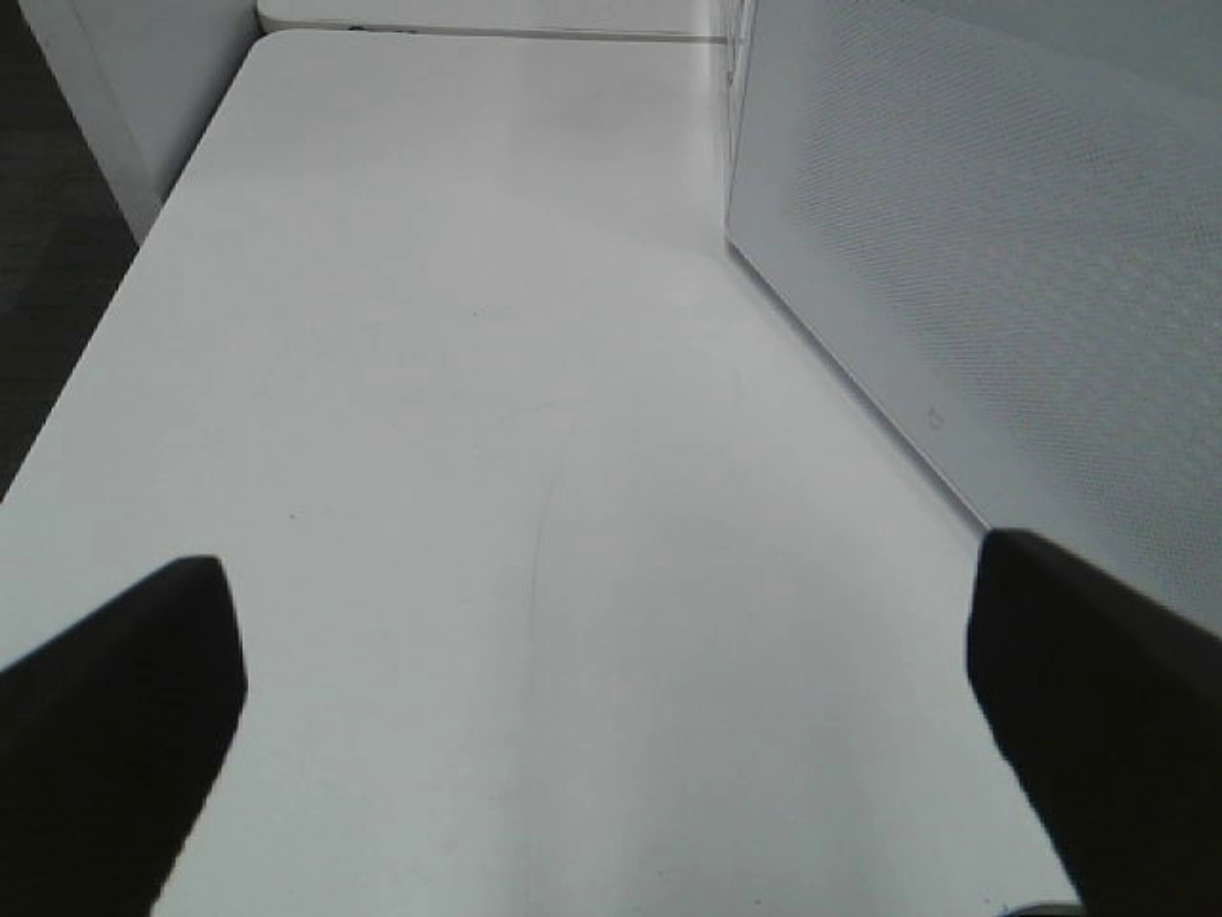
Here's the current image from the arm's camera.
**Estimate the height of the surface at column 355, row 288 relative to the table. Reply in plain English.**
Its height is 0.0 centimeters.

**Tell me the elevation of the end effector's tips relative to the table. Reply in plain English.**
I'd estimate 25.3 centimeters.

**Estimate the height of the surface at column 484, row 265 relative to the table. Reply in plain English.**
It's 0.0 centimeters up.

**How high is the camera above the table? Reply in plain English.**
The camera is at 36.7 centimeters.

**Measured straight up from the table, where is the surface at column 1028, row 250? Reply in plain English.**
Its height is 14.3 centimeters.

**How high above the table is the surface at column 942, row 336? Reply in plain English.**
It's 8.1 centimeters up.

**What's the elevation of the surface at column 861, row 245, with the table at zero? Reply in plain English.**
It's 8.6 centimeters up.

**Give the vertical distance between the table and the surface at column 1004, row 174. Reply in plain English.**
Its height is 16.2 centimeters.

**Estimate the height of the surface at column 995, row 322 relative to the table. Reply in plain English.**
Its height is 10.8 centimeters.

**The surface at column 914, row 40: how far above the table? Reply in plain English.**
It's 18.3 centimeters up.

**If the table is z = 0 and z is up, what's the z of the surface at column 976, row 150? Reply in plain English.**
It's 16.2 centimeters up.

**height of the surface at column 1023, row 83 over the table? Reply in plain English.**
It's 19.4 centimeters up.

